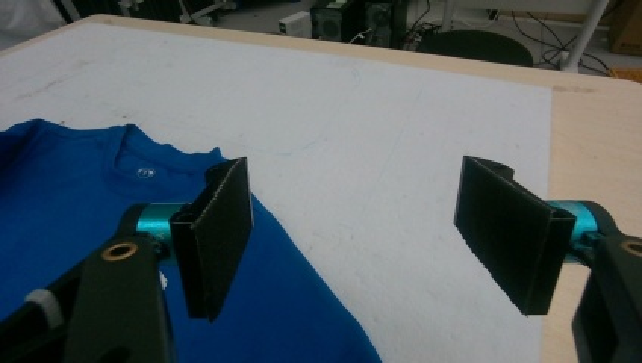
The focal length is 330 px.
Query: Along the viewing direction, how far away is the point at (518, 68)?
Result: Somewhere near 15 in.
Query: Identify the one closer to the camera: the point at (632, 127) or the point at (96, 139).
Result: That would be the point at (632, 127).
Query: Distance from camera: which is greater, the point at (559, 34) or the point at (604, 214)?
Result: The point at (559, 34) is the farther one.
